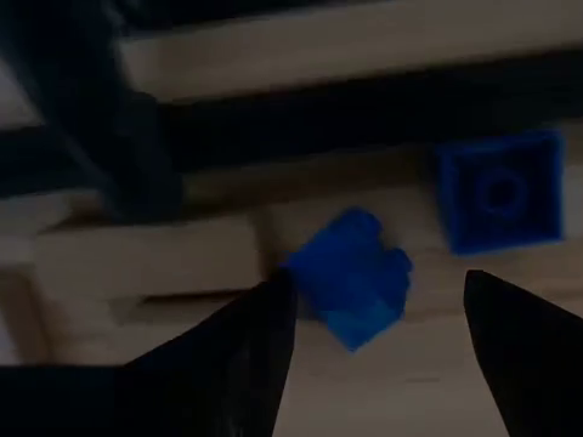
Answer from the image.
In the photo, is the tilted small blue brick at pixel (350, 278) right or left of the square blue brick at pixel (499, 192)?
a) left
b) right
a) left
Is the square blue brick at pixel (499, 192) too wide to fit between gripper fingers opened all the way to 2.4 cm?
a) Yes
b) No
a) Yes
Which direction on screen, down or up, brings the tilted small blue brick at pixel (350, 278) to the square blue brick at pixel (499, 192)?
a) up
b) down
a) up
